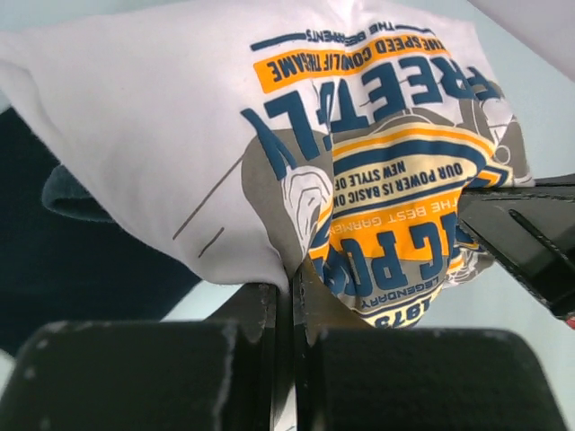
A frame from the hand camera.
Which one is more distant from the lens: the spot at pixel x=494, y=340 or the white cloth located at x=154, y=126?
The white cloth located at x=154, y=126.
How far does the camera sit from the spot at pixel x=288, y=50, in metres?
0.146 metres.
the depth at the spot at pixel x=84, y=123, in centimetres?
12.8 centimetres.
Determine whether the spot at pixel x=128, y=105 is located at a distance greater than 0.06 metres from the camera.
Yes.
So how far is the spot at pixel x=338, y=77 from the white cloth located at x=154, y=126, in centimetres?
8.5 centimetres.
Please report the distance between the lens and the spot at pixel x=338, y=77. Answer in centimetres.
16.2 centimetres.
